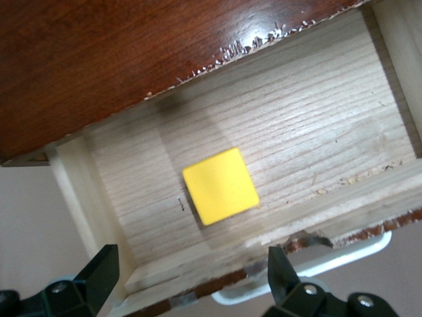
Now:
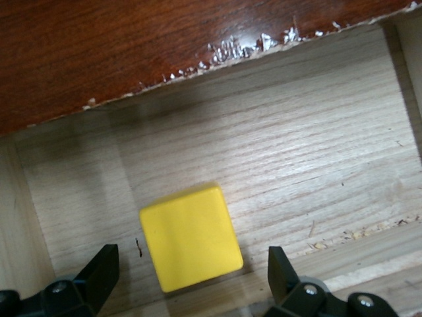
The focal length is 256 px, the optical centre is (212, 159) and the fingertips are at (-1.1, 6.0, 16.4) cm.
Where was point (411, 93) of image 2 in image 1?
[389, 61]
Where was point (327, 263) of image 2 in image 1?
[326, 201]
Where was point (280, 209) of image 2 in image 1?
[287, 165]
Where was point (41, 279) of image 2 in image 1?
[114, 230]
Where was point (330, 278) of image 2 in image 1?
[327, 209]
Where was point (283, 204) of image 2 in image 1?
[289, 161]
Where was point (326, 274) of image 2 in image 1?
[324, 207]
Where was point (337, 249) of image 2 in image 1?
[336, 193]
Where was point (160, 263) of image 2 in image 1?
[200, 204]
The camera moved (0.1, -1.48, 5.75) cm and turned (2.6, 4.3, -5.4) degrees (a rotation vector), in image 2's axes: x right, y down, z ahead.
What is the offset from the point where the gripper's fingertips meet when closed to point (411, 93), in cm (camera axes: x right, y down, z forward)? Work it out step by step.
Match in image 1: (389, 61)
Lens distortion: small
With the camera's turn undone = (389, 61) rotated by (-2.6, -4.3, 5.4) degrees = (367, 93)
Shift in x = 367 - 411 = -44 px
Pixels from centre = 367 - 212 = 155 px
Depth = (focal length * move right - pixels from centre * move ahead) / shift = (256 * 0.1 - 155 * 5.75) / (-44) = (25.6 - 891.25) / (-44) = -865.65 / (-44) = 19.7 cm
Right of the camera ≈ 15.5 cm
Down from the camera ≈ -5.1 cm
From the fingertips = (right, down, depth) - fingertips = (15.5, -5.1, 19.7) - (-1.1, 6.0, 16.4) = (16.6, -11.1, 3.3) cm
Between the fingers? no
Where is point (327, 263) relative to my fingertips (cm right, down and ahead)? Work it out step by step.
Match in image 1: (326, 201)
Lens distortion: small
With the camera's turn undone = (326, 201) rotated by (-2.6, -4.3, 5.4) degrees = (300, 221)
Shift in y = 221 - 263 = -42 px
Pixels from centre = 221 - 159 = 62 px
Depth = (focal length * move down - pixels from centre * move ahead) / shift = (256 * (-1.48) - 62 * 5.75) / (-42) = (-378.88 - 356.5) / (-42) = -735.38 / (-42) = 17.5 cm
Right of the camera = (x - centre x) * depth / focal length = (327 - 212) * 17.5 / 256 = 7.9 cm
Down from the camera = (y - centre y) * depth / focal length = (263 - 159) * 17.5 / 256 = 7.1 cm
From the fingertips = (right, down, depth) - fingertips = (7.9, 7.1, 17.5) - (-1.1, 6.0, 16.4) = (9.0, 1.1, 1.1) cm
Between the fingers? no
